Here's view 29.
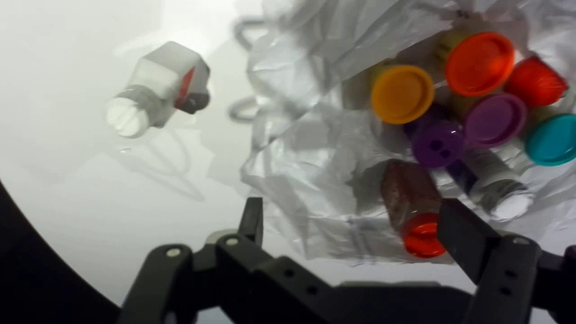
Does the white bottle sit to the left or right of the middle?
left
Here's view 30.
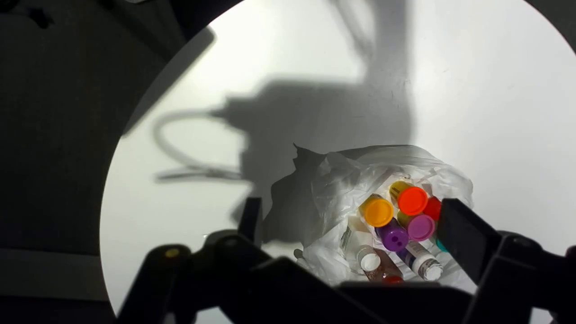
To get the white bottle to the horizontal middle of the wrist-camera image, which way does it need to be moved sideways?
left
